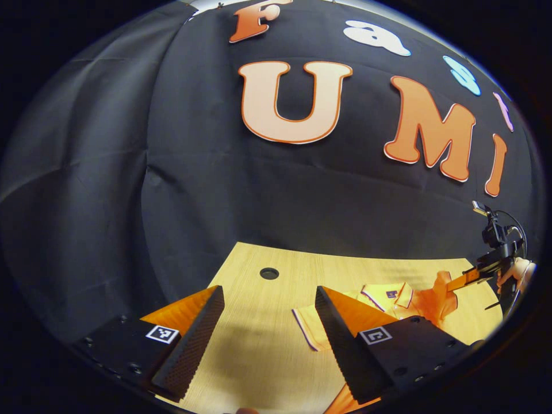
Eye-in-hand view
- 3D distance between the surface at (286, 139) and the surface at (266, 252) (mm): 408
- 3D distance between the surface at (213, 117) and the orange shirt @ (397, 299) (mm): 809
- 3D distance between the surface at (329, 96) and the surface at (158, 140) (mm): 503
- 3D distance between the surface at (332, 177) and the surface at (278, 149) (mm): 174
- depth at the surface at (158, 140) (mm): 439
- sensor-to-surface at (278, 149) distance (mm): 485
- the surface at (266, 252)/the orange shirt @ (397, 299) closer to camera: orange shirt @ (397, 299)
